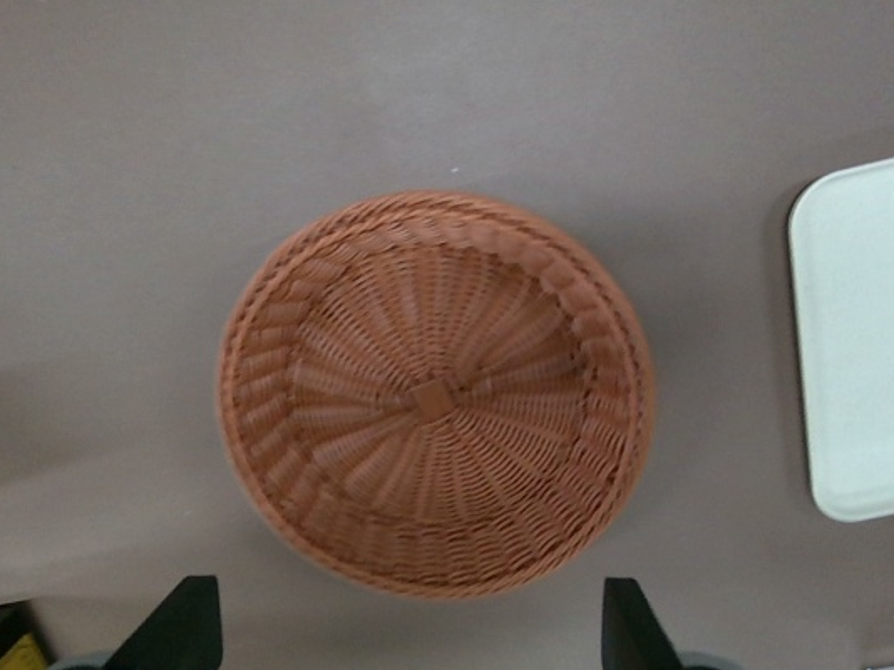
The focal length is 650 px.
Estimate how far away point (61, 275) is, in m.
0.468
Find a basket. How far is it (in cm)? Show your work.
Pixel: (436, 377)
Opposite edges: (220, 394), (653, 394)
Span in pixels = 653 - 220 = 433 px
Actual span: about 28.6 cm
Depth = focal length * actual span / span in pixels = 650 * 28.6 / 433 = 42.9 cm
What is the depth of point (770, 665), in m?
0.561
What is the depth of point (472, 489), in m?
0.500
